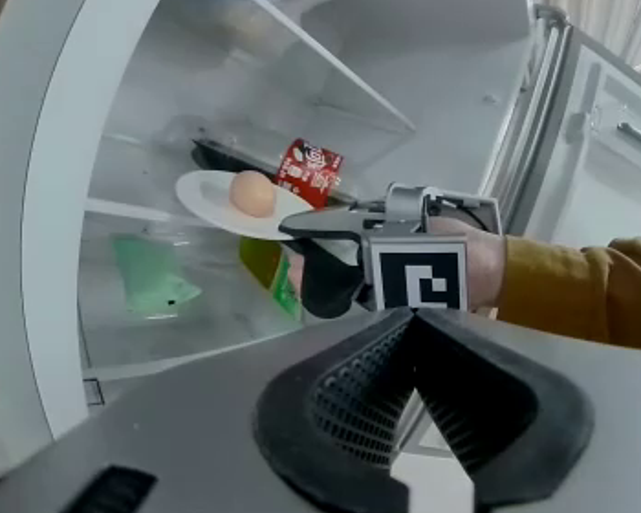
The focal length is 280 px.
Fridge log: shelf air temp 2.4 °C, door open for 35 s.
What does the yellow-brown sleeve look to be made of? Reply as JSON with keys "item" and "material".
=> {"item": "sleeve", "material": "fabric"}
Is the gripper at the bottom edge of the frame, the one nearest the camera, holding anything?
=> No, its jaws look empty.
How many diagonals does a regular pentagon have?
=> A regular pentagon has five diagonals.
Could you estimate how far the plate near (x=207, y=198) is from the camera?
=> approx. 28.3 cm
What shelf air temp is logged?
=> 2.4 °C
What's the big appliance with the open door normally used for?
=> It's a fridge, used for keeping food and drinks cold.
